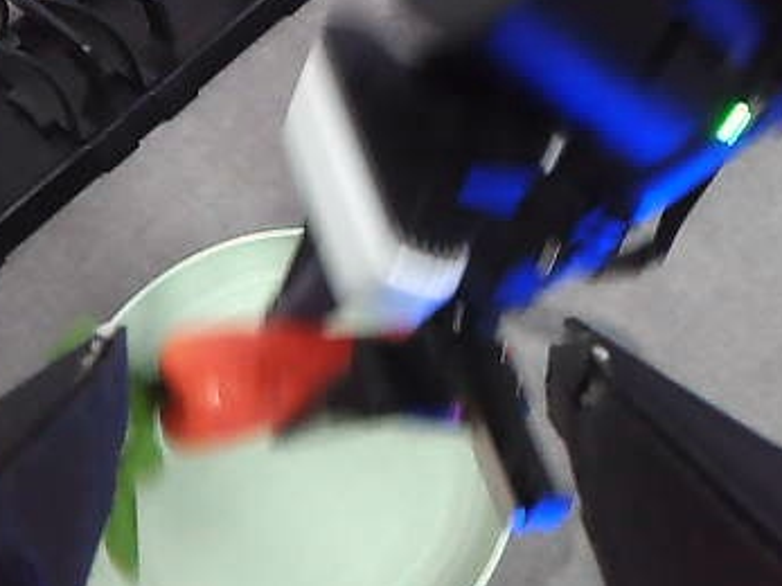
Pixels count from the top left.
Please say whether the green plate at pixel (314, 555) lies to the right of the robot's hand. (Y/N)
Answer: N
Up or down, going by the wrist camera, to point the end effector at the green plate?
Answer: down
What forward distance along the gripper's pointing direction separates the fingertips from the green plate? In cm, please.
Answer: 22.5cm
